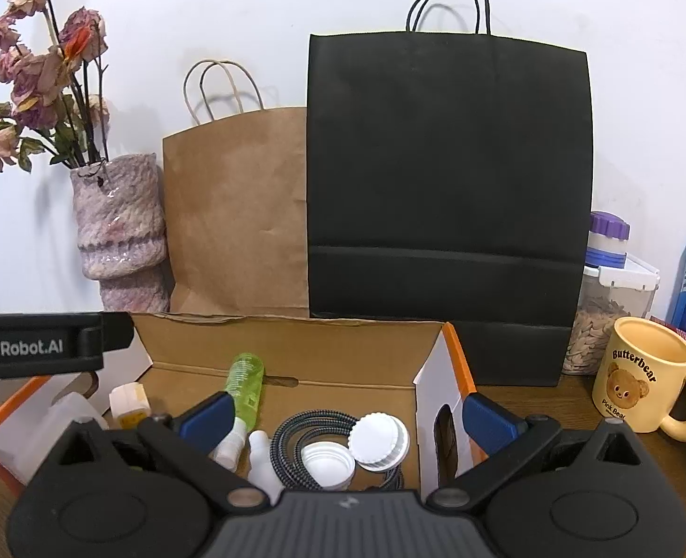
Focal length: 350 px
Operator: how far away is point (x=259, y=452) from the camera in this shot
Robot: 21 cm
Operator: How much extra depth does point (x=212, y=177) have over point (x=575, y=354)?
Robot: 7 cm
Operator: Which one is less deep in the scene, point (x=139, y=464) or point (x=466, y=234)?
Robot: point (x=139, y=464)
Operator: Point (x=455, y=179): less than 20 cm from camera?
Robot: nope
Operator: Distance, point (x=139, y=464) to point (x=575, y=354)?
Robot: 38 cm
